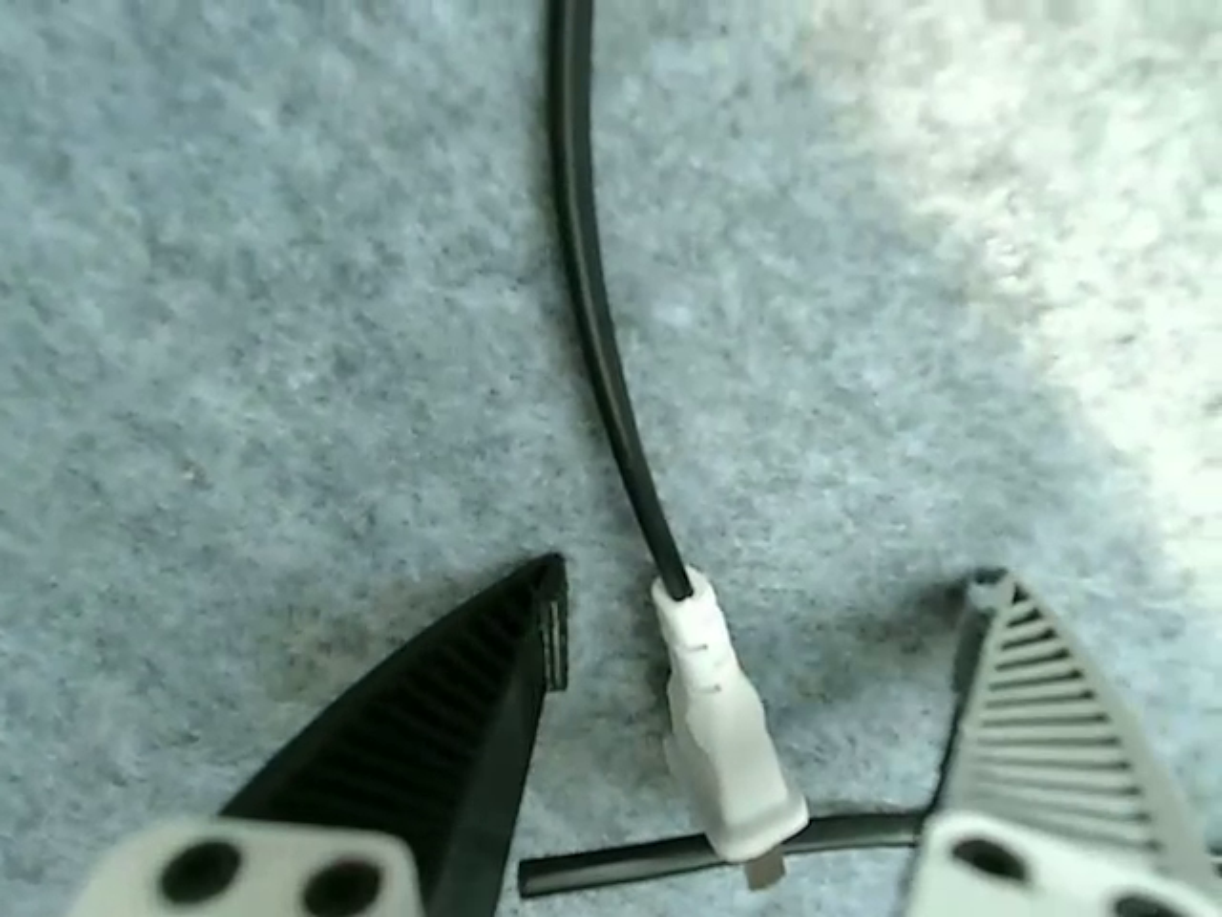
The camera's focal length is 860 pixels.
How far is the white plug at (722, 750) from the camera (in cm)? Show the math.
True size ≈ 4.0 cm
Edges: (651, 584), (766, 851)
Size in pixels = √((766 − 651)² + (851 − 584)²) = 291 px
Depth = focal length × true size ÷ size in pixels = 860 × 4.0 ÷ 291 = 11.8 cm
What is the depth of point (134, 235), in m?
0.099
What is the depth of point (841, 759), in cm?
13.9
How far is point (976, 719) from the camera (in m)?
0.087
